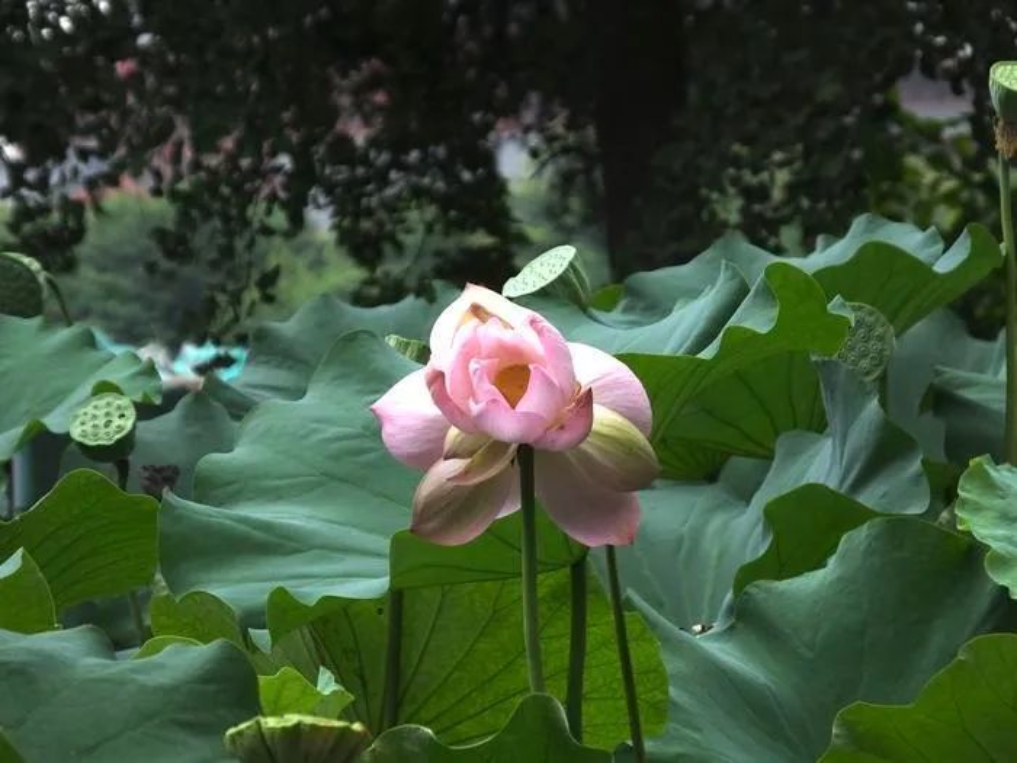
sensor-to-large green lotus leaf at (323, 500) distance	8 feet
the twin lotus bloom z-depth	6 feet
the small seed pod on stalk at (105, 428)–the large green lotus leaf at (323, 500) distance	1 foot
